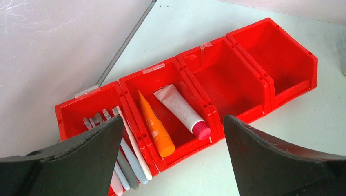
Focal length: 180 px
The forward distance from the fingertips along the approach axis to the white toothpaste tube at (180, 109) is 0.12 m.
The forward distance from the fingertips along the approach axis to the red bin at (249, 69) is 0.18 m.
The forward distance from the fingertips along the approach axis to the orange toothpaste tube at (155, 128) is 0.07 m.
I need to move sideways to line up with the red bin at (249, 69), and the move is 0.15 m right.
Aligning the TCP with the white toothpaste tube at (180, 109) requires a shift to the right.
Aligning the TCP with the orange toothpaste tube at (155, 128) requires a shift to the left.
